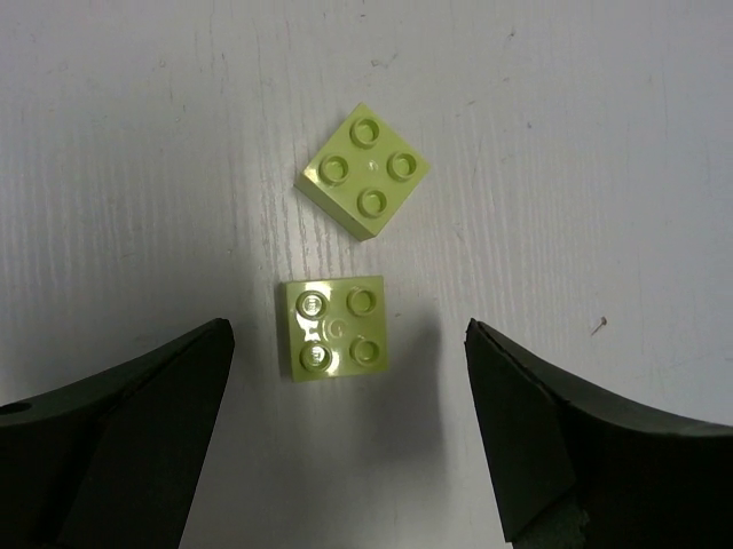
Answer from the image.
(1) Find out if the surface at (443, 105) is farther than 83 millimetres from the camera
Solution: Yes.
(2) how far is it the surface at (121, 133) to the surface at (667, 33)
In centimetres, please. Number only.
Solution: 22.9
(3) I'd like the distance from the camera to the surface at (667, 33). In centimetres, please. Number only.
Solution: 19.9
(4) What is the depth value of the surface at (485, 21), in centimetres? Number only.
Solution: 17.5
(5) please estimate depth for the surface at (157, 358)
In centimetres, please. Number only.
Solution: 10.5
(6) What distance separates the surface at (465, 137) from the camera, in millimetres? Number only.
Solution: 173
